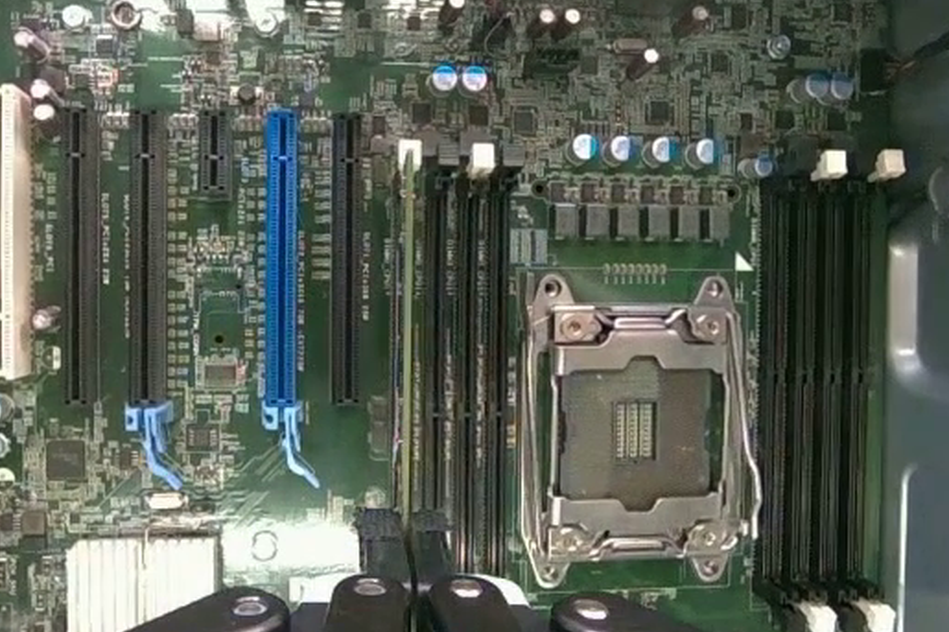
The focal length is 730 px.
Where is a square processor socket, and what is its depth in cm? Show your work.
Position in the image: (634, 435)
Edges: (640, 304), (640, 557)
Span in pixels = 557 - 304 = 253 px
Physical span ~ 8.3 cm
Distance from the camera = focal length * physical span / span in pixels = 730 * 8.3 / 253 = 23.9 cm
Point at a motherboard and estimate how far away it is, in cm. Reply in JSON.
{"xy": [297, 260], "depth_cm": 22.8}
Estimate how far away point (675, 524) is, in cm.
23.7
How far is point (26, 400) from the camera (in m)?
0.22
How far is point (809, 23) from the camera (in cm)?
24.4
